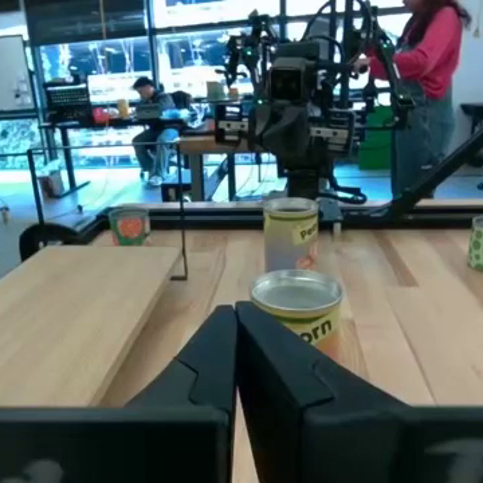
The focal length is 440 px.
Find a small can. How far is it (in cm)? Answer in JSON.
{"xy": [290, 227], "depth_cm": 51.0}
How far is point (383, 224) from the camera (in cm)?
72.2
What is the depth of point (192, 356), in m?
0.075
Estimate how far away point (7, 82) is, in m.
4.271
